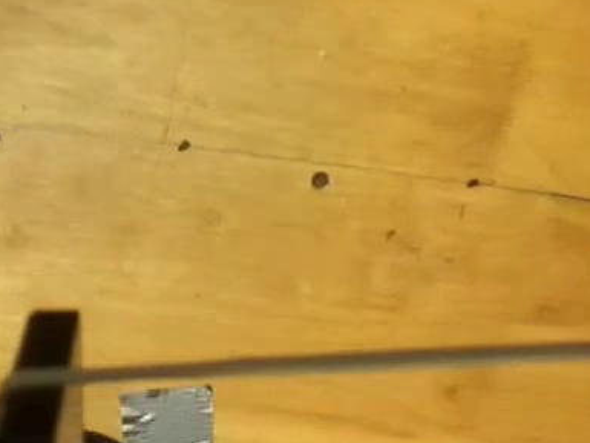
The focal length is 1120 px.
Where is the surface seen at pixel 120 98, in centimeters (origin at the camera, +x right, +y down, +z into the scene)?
(-8.1, -5.7, 51.1)

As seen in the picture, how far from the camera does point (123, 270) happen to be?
54.6 cm

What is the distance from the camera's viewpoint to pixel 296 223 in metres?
0.56

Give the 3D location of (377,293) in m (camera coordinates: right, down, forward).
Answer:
(0.041, 0.036, 0.581)

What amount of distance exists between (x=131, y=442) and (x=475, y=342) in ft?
0.62

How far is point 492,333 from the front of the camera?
23.86 inches

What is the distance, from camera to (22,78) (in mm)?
497

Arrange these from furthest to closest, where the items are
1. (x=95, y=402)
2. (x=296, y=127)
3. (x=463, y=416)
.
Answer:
(x=463, y=416) > (x=95, y=402) > (x=296, y=127)

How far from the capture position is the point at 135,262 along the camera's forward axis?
0.55m

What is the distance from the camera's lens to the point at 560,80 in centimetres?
55.3

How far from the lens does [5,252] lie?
1.738 feet

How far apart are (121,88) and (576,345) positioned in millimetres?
275

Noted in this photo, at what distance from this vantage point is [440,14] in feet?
1.73

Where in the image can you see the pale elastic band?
[405,360]

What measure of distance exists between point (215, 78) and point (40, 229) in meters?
0.11

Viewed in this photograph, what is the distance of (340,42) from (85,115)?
123 millimetres

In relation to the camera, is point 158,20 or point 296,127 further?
point 296,127

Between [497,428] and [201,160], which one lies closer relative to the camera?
[201,160]
